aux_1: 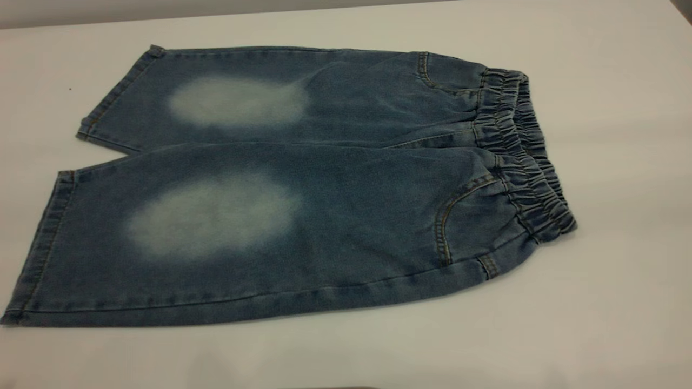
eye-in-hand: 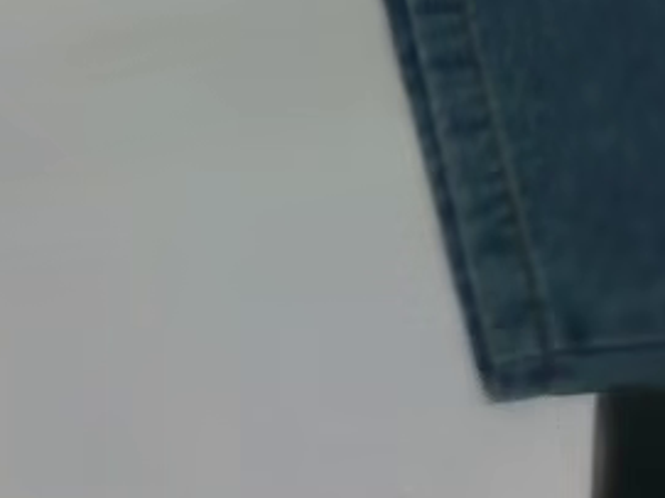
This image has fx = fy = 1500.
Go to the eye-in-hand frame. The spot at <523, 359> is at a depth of forty-one centimetres.
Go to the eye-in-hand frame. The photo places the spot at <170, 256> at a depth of forty-four centimetres.
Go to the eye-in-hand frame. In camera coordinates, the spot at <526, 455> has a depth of forty-two centimetres.
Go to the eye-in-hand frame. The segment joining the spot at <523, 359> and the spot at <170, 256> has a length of eleven centimetres.
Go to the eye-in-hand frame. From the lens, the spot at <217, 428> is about forty-three centimetres away.
